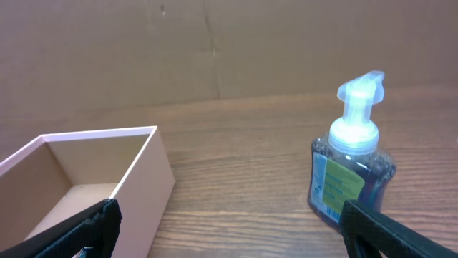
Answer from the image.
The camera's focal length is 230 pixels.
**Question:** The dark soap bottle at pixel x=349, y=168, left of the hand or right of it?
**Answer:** right

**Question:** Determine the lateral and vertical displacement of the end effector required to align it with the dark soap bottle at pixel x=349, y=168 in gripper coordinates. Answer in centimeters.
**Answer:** 11.3 to the right, then 5.2 down

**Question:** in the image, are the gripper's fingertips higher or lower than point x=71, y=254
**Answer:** higher

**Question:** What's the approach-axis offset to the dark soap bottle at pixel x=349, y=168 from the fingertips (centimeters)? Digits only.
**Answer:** 10.8

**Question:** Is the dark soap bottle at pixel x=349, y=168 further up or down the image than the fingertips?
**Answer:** up

